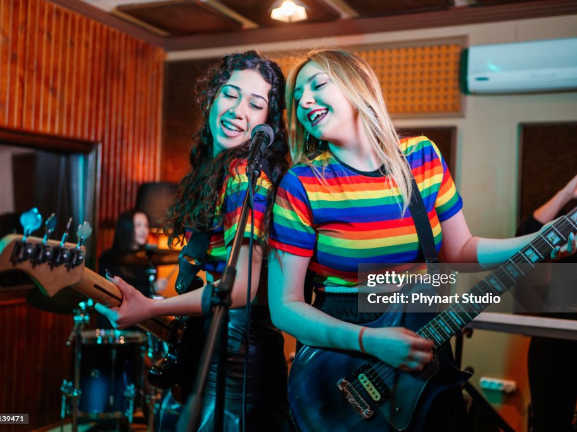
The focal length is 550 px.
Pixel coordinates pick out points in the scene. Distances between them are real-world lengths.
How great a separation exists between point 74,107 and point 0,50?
753mm

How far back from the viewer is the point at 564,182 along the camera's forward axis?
13.3ft

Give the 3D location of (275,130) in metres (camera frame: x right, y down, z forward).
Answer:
(-0.05, -0.31, 1.98)

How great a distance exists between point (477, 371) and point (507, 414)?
0.37 metres

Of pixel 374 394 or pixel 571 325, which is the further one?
pixel 571 325

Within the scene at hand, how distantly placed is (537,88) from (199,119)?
2.85 m

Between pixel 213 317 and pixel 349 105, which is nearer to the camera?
pixel 213 317

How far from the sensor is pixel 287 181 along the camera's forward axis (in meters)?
1.61

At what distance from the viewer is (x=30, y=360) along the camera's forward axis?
421 centimetres

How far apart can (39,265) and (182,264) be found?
50 centimetres

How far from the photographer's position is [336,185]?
5.19 ft

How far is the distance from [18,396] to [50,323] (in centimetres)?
57

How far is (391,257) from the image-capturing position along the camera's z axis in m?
1.55

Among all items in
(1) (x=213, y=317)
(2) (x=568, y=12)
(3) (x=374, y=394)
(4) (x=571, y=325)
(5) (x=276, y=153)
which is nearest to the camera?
(1) (x=213, y=317)

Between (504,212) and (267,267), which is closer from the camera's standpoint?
(267,267)

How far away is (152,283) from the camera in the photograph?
12.9 feet

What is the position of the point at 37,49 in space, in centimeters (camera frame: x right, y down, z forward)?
(-186, -124, 412)

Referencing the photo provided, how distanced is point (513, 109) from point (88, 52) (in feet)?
11.3

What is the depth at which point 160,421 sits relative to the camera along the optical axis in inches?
73.8

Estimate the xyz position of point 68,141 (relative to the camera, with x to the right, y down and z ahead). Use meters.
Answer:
(-1.76, -0.60, 4.45)

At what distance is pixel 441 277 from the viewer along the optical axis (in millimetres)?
1566

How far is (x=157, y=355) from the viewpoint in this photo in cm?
366

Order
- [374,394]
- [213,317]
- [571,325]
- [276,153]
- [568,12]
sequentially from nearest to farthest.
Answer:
[213,317]
[374,394]
[276,153]
[571,325]
[568,12]
